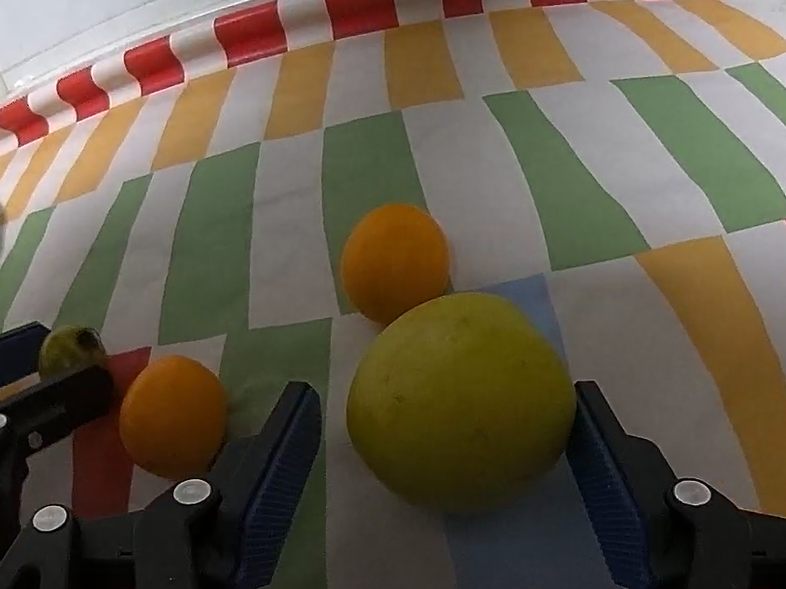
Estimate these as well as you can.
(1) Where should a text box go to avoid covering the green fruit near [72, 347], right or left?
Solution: Right
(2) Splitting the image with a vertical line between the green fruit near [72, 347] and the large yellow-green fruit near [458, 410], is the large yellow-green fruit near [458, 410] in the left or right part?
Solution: Right
